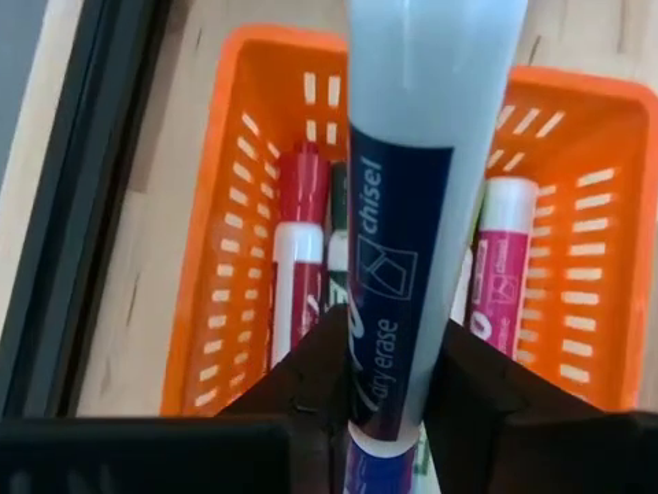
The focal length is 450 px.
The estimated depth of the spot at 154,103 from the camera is 16.8 centimetres.
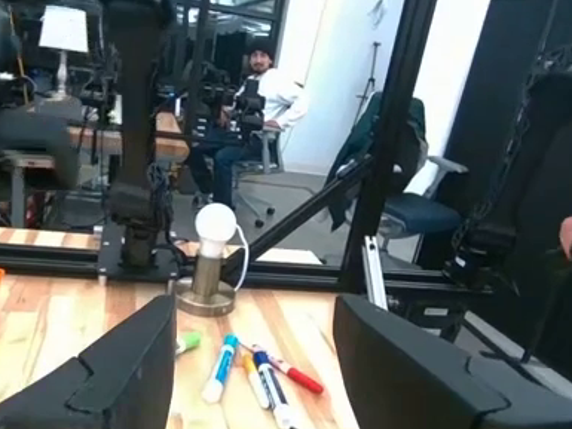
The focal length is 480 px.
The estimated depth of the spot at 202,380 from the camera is 53.1 centimetres.
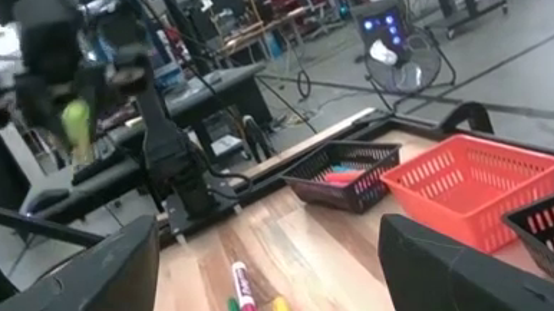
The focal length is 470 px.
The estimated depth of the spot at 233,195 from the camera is 79.5 centimetres.
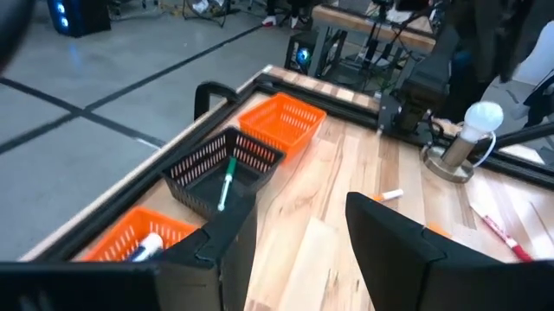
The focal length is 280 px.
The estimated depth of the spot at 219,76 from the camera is 269.5 centimetres.
